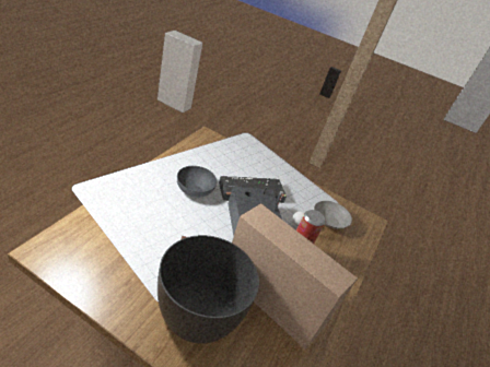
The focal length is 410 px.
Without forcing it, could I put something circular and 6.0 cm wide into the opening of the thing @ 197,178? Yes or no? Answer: yes
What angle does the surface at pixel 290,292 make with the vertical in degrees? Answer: 0°
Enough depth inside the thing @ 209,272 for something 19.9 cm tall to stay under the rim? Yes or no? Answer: no
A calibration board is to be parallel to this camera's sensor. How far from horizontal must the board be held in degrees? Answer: 53°
